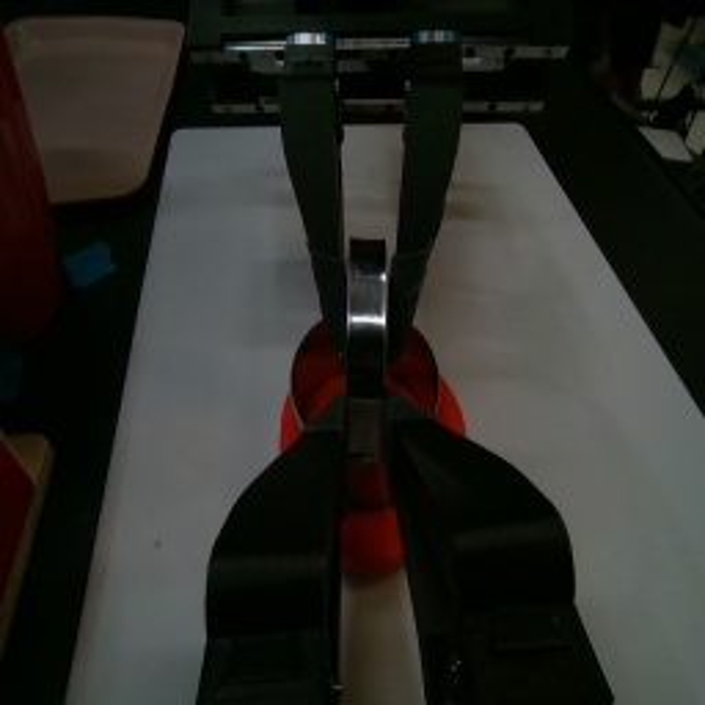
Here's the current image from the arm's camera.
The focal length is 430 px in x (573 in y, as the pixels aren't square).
which one closer to camera, pixel (618, 301) or pixel (488, 194)?
Answer: Pixel (618, 301)
Tell me the distance from the viewpoint to the white cutting board at (238, 331).
Answer: 19.5 cm
As seen in the photo, which lies farther from the camera: pixel (28, 180) or pixel (232, 477)?
Answer: Pixel (28, 180)
Are the camera and pixel (386, 499) less than 8 cm apart?
Answer: No
